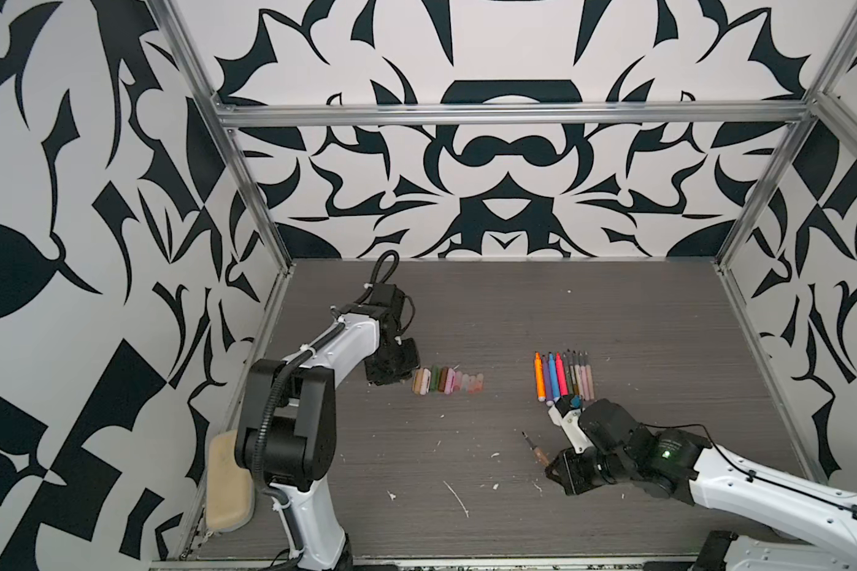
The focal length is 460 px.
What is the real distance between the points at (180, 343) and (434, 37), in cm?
73.7
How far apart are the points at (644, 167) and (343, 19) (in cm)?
69.3
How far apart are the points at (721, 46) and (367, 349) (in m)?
0.841
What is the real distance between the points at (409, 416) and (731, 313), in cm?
81.7
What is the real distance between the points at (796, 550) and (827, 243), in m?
0.614
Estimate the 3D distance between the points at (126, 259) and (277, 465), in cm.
48.3
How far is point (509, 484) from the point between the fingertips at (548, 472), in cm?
10.4
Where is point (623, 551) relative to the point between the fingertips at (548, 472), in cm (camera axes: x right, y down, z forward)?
12.8, 13.4, -0.1
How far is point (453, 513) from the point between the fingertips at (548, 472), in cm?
19.1
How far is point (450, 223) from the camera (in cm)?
119.3
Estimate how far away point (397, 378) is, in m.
0.875
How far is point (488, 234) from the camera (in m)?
1.220
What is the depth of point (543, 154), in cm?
104.5
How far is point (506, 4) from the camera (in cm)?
81.7
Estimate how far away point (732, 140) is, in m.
1.021
